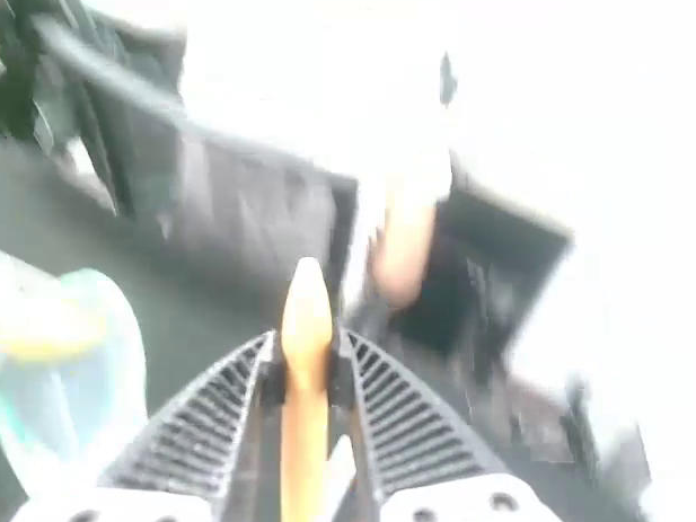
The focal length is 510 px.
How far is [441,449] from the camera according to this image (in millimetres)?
86

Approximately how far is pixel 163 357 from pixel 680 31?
850 millimetres

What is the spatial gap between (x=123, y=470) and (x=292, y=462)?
0.060m

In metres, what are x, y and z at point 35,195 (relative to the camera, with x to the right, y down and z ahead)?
(-0.390, -0.082, 0.637)

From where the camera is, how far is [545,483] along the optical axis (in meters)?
0.466

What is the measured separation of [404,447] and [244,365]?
38 mm

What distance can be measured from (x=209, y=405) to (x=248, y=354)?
0.067 ft

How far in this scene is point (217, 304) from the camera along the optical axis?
1.818 feet

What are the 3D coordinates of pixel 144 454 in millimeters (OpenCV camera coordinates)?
(-32, 30, 80)

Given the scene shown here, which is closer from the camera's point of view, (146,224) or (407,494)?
(407,494)

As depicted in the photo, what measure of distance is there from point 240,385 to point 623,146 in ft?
3.068

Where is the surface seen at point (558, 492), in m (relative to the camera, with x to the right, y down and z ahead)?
(0.187, 0.205, 0.462)

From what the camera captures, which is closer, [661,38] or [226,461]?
[226,461]

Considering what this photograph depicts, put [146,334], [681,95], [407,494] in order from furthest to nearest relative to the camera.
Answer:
[681,95], [146,334], [407,494]

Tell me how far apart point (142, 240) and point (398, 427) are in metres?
0.589

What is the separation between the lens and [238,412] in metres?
0.090

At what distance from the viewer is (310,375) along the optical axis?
0.396ft

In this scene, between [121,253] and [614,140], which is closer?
[121,253]

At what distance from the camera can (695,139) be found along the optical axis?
0.787 meters

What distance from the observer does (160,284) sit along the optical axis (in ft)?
1.832

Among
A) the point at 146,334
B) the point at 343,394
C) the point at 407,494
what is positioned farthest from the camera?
the point at 146,334

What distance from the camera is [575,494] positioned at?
0.465 metres

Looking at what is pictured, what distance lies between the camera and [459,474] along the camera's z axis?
0.266 ft
